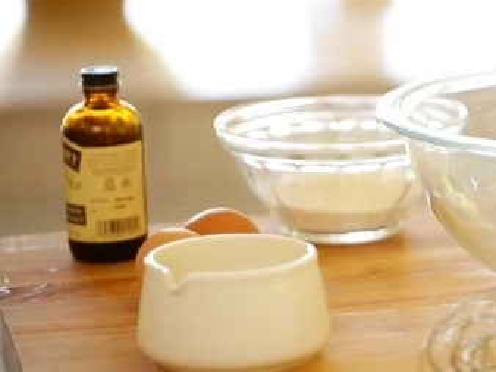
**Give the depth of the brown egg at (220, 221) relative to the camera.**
Estimated at 5.1 ft.

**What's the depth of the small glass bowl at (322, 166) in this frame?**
Roughly 5.3 ft from the viewpoint.

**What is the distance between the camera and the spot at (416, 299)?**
Roughly 4.8 ft from the viewpoint.

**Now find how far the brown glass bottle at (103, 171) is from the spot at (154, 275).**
I get 0.8 ft.

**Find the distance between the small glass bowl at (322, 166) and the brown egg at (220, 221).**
Around 0.3 ft.

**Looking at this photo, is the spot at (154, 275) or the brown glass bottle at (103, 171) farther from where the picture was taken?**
the brown glass bottle at (103, 171)

